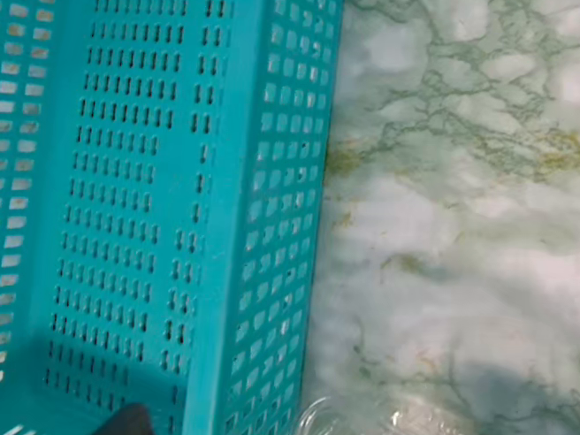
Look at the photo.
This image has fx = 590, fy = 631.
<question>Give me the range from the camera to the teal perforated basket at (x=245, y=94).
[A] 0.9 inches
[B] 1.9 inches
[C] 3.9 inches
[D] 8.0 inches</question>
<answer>D</answer>
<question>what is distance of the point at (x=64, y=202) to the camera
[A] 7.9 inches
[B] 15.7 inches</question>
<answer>B</answer>
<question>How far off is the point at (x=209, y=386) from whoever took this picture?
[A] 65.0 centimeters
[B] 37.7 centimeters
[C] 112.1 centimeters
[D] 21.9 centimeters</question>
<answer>D</answer>
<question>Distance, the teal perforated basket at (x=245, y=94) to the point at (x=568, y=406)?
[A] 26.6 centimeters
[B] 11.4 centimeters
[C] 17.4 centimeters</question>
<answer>C</answer>
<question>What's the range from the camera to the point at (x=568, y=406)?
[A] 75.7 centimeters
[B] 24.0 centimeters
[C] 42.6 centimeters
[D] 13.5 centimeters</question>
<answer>B</answer>
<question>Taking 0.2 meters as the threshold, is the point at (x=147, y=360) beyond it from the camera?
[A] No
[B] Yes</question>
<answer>B</answer>
